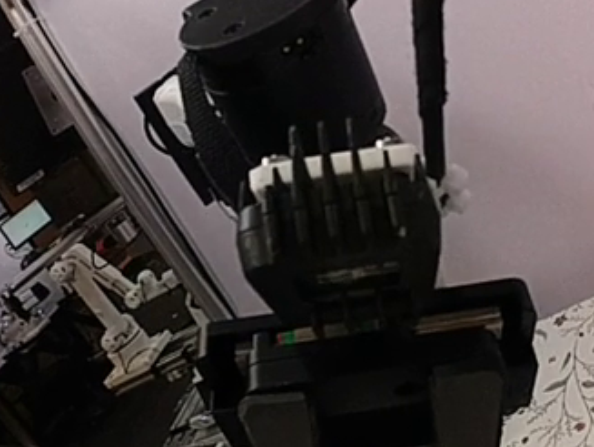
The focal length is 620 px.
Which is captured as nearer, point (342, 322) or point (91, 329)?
point (342, 322)

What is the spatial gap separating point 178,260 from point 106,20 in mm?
328

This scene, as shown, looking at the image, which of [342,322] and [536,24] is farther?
[536,24]

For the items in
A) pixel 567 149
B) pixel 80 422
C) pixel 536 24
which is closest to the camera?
pixel 536 24

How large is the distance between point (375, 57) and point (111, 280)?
90.6cm

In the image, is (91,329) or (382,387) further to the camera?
(91,329)

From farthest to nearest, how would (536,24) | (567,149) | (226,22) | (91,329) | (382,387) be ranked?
(91,329)
(567,149)
(536,24)
(226,22)
(382,387)

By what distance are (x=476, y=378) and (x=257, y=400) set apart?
0.06 meters

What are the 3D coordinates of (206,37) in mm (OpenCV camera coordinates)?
(-30, -59, 190)

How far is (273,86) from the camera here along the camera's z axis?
187 millimetres

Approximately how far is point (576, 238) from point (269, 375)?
2.126 ft

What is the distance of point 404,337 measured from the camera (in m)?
0.17

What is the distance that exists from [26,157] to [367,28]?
1.763 ft

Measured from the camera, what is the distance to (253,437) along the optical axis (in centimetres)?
15.7

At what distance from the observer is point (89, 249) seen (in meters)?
1.36

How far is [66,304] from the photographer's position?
3901mm

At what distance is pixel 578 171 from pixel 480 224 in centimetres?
13.7

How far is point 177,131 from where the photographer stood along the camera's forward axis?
481mm

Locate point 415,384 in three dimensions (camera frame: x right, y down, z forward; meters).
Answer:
(0.032, 0.044, 0.163)

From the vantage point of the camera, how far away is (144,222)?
0.81 m

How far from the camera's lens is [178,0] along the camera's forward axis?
0.71m

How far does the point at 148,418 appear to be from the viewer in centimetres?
325.1

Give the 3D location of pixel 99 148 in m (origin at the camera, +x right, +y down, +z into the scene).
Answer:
(-0.260, -0.100, 0.787)
